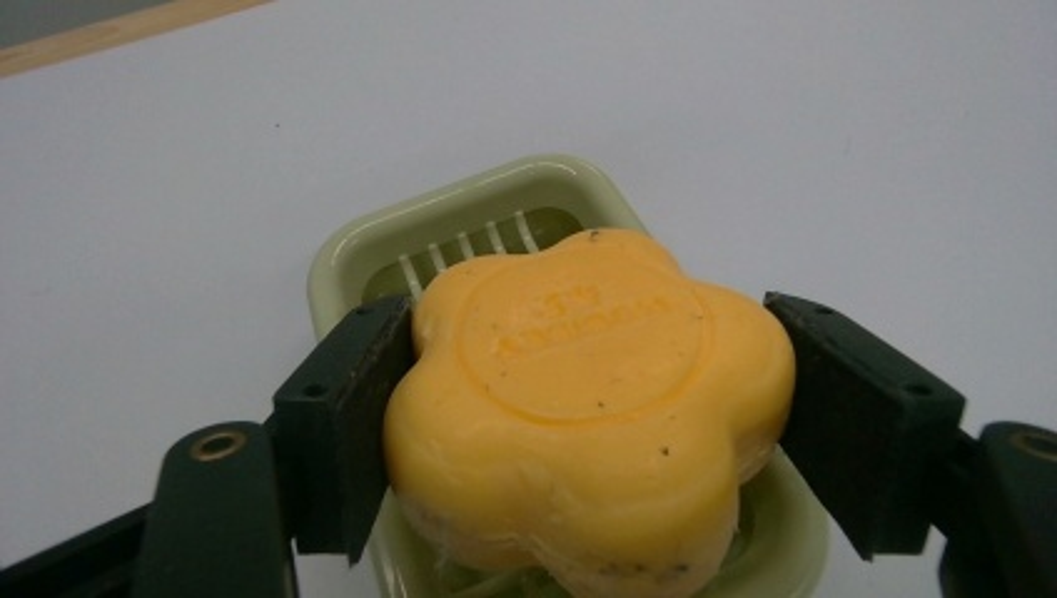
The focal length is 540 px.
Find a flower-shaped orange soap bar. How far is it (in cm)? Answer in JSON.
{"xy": [587, 399], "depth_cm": 7.0}
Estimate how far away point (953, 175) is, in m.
0.18
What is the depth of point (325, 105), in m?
0.23
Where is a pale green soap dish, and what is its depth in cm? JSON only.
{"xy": [499, 208], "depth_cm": 15.7}
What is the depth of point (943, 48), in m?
0.21
